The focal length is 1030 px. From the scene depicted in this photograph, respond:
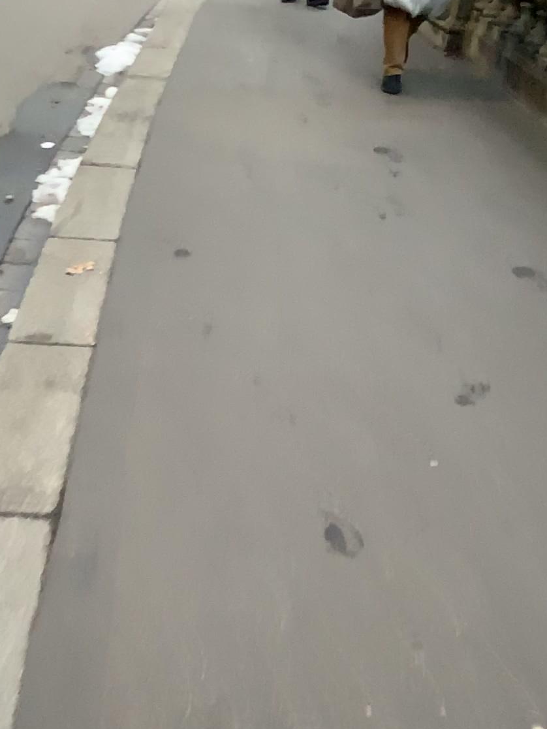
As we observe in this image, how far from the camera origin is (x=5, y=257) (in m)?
3.53

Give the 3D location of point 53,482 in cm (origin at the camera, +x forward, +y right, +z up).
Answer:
(226, -49, -26)

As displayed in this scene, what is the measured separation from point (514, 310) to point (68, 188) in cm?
181

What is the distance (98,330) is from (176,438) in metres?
0.63

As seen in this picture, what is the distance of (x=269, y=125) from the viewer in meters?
4.91

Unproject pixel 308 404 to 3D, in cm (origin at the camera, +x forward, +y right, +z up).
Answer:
(264, 9, -10)

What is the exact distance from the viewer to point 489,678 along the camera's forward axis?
1831 mm

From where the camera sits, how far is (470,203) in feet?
13.6

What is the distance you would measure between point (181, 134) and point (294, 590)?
310 centimetres

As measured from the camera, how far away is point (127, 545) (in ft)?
6.82

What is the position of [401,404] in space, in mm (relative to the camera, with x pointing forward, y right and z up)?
(2683, 331, -104)

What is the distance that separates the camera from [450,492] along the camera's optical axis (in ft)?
7.68

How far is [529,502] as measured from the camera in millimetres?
2335

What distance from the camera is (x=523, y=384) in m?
2.84

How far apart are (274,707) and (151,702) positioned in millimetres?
208

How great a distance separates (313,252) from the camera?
3.57 m
